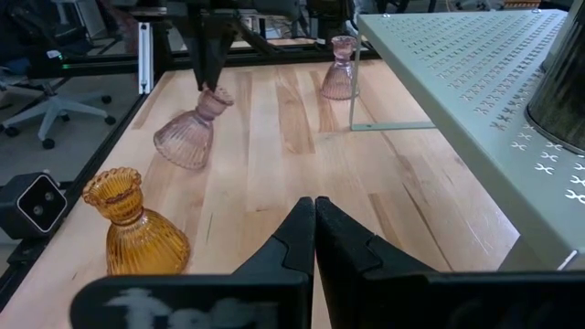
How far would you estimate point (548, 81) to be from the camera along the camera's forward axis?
5.39 inches

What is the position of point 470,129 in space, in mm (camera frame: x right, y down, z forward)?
(85, -16, 141)

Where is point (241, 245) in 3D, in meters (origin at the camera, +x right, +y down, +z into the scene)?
(-0.046, 0.076, 0.275)

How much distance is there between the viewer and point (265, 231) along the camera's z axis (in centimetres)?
28.7

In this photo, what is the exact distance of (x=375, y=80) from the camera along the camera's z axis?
0.557 m

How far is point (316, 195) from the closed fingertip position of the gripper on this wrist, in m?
0.216

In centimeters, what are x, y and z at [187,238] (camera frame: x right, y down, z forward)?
(-9.8, 7.1, 28.1)

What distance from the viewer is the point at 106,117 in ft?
6.781

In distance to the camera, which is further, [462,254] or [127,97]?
[127,97]

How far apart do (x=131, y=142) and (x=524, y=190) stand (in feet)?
1.434

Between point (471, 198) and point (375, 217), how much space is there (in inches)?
4.24

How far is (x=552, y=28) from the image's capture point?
273mm

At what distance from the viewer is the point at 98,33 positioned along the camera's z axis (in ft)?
10.440

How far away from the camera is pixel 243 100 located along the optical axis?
50.8cm

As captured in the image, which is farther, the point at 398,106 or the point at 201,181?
the point at 398,106

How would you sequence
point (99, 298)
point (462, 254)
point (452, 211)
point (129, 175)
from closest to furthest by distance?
point (99, 298) → point (129, 175) → point (462, 254) → point (452, 211)

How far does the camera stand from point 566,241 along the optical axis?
9.2cm

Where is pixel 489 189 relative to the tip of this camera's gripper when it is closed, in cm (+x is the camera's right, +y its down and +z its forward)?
(7.2, -0.7, 1.4)

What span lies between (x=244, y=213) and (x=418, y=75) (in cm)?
20.3

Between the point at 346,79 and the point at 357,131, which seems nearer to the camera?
the point at 357,131

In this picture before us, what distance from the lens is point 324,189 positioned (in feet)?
1.082

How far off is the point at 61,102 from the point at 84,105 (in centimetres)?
14.3

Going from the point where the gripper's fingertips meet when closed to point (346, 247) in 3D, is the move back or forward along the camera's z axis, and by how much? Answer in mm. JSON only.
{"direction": "back", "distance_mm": 39}

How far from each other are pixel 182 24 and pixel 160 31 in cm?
35.6

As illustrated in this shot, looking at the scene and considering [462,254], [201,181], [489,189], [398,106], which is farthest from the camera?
[398,106]

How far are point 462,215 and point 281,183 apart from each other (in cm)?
18.8

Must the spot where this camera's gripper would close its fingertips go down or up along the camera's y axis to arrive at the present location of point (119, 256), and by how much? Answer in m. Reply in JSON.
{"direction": "down", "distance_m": 0.053}
